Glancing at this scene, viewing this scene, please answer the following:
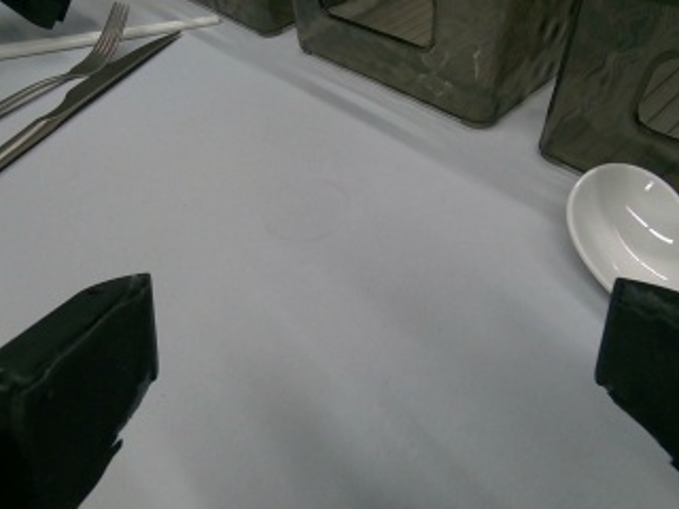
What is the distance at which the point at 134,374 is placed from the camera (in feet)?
0.243

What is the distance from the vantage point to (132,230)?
214mm

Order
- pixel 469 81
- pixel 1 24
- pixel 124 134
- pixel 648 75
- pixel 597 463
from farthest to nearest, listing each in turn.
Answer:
pixel 1 24 > pixel 124 134 > pixel 469 81 > pixel 648 75 > pixel 597 463

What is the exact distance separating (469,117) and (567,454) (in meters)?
0.160

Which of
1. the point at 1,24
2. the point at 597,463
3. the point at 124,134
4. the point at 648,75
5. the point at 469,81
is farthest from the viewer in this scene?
the point at 1,24

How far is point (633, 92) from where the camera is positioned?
16.9 cm

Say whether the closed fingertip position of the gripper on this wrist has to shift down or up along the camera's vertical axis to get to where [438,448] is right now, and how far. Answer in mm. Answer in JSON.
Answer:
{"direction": "down", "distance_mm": 52}

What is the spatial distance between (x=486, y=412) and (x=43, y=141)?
0.922 feet

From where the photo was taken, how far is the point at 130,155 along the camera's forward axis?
251 millimetres

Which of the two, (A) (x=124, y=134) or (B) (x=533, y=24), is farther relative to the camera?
(A) (x=124, y=134)

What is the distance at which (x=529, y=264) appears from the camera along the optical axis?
7.00 inches

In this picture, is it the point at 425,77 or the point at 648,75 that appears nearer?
the point at 648,75

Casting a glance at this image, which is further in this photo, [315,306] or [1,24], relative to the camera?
[1,24]

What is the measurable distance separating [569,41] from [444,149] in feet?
0.223

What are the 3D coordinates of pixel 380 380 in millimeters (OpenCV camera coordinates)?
(14, 42, 154)

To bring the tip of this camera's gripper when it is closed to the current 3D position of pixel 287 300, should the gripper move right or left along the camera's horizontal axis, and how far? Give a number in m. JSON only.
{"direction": "left", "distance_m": 0.026}

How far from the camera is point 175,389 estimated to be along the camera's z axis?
0.525ft

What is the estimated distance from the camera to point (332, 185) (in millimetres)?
218

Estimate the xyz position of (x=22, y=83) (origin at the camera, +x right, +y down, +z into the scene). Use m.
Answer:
(-0.224, -0.121, 0.318)

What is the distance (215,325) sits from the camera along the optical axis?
17.5 cm

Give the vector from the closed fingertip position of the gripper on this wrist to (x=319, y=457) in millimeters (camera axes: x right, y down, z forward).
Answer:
(-12, 56, 28)

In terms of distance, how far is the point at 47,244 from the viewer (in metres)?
0.213

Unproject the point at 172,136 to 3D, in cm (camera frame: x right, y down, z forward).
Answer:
(-9.4, -6.6, 25.8)

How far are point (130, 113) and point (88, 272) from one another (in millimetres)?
125

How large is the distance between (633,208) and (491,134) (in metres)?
0.079

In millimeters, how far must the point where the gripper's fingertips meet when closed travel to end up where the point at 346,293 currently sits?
66

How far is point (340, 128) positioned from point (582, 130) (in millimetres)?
115
